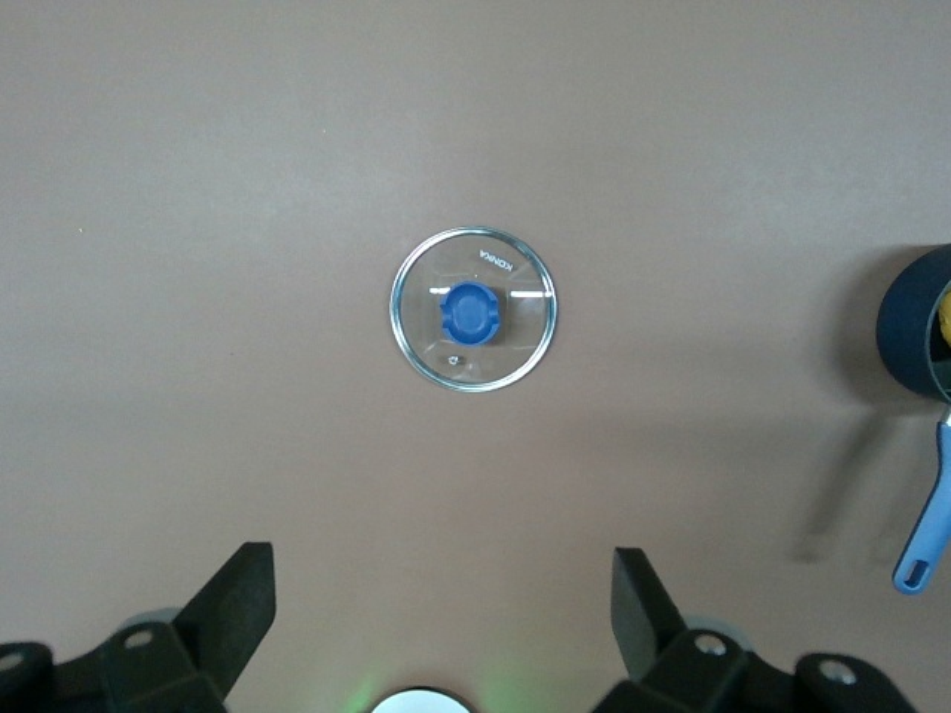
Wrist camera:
Input: Tell me if the blue knob is wider than 2 centimeters. Format: JSON
Output: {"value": true}
Input: From the camera, how far is the blue knob? Give it in centimetres. Format: JSON
Output: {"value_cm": 55.3}
